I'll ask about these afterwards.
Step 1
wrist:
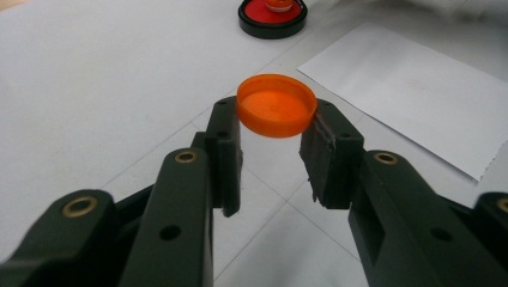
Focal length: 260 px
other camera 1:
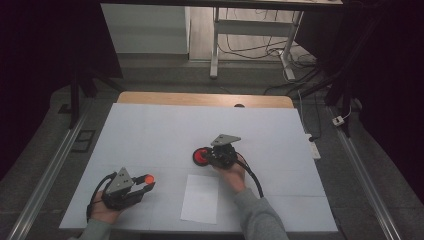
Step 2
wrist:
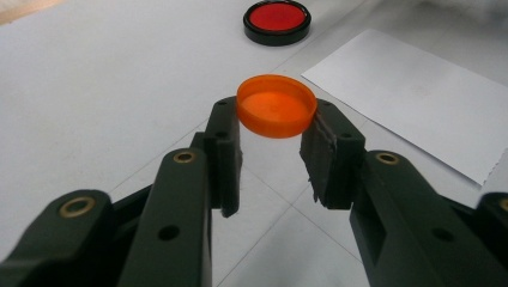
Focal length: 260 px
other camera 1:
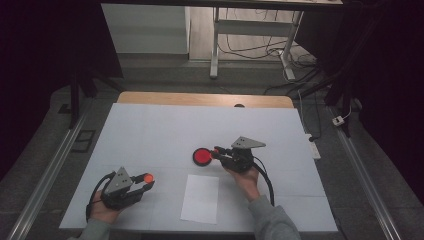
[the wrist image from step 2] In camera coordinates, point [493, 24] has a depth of 0.26m.
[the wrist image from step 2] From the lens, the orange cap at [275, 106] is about 0.11m away.
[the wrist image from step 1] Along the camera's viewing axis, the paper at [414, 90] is 0.20m out.
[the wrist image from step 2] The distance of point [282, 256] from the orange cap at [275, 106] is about 0.08m.
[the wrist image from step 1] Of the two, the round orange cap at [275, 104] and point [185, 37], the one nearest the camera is the round orange cap at [275, 104].
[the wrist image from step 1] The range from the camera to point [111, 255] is 0.06m.
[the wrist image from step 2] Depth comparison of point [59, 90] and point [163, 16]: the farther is point [163, 16].
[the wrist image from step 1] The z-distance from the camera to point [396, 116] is 0.19m.
